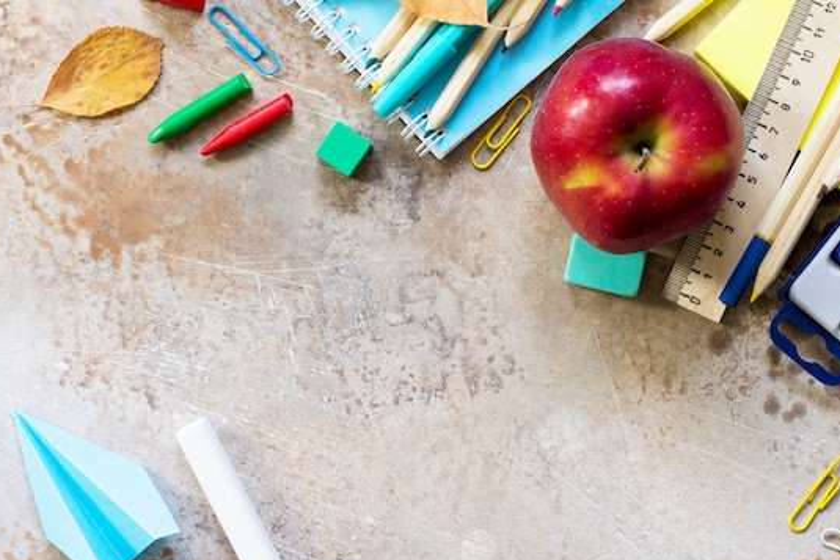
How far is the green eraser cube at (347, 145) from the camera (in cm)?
79.6
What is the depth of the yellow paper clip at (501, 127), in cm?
79.9
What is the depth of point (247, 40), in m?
0.803
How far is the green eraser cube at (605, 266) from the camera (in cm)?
79.4
